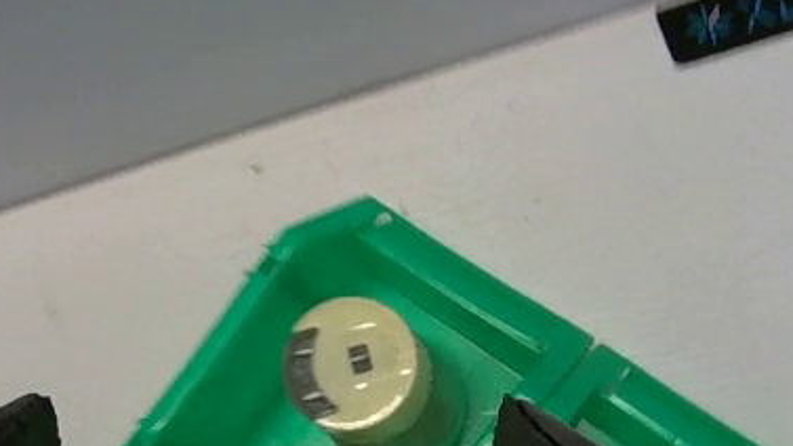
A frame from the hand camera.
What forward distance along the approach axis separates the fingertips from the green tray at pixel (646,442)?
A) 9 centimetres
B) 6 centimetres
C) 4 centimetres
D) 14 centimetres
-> A)
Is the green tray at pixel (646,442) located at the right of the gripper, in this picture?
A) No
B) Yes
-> B)
